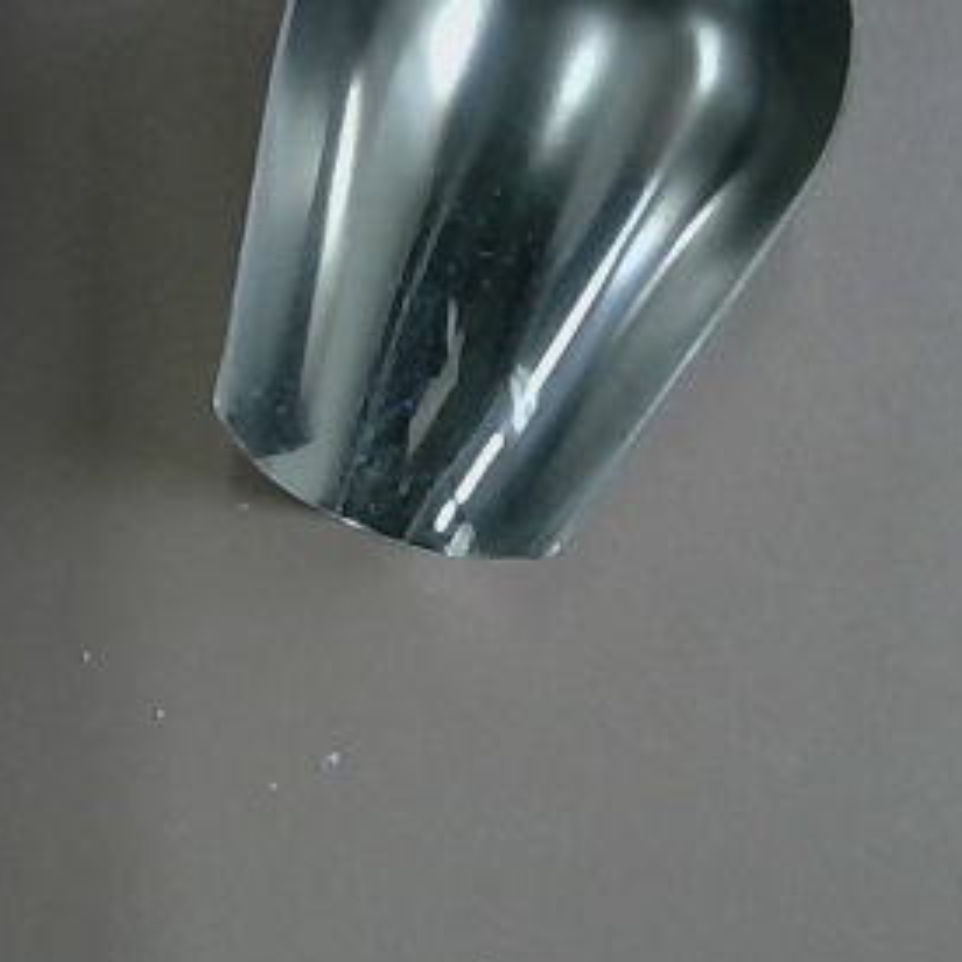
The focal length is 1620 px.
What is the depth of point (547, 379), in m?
0.30
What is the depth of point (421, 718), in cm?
32.4
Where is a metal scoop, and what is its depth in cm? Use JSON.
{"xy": [568, 43], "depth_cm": 29.0}
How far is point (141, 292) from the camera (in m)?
0.32
